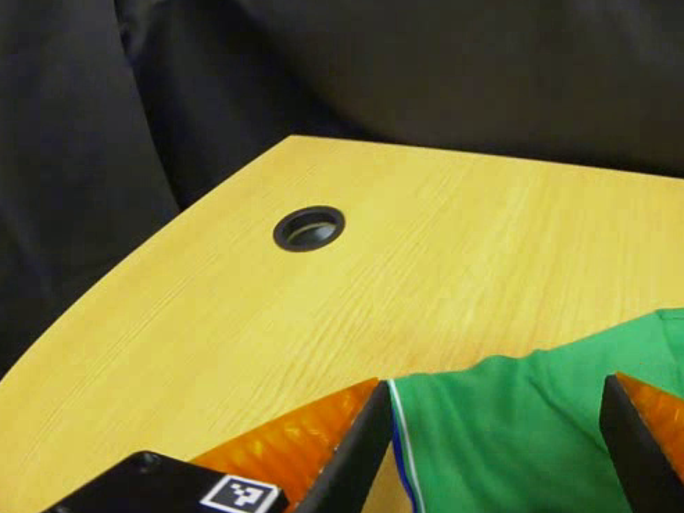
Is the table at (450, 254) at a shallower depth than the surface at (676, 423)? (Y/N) N.
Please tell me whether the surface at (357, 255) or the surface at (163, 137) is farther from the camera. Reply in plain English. Probably the surface at (163, 137).
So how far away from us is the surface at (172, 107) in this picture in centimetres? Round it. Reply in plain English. Maybe 51 centimeters.
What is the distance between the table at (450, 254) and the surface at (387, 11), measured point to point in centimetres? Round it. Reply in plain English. ~23 centimeters
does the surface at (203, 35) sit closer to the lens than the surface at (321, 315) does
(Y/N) N.
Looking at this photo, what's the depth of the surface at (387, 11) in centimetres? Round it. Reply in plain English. It's about 30 centimeters away.
